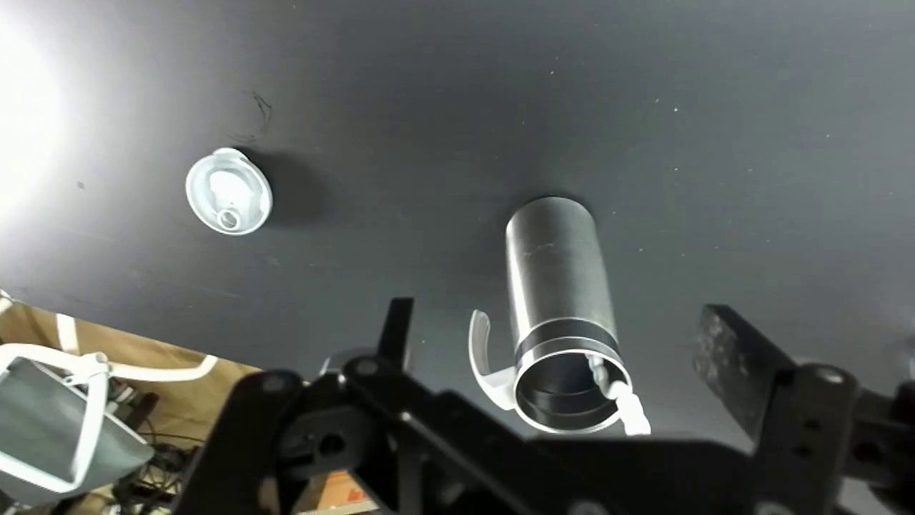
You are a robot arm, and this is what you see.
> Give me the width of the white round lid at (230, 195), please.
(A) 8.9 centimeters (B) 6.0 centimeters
A
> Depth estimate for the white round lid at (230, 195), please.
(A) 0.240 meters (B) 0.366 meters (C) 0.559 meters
C
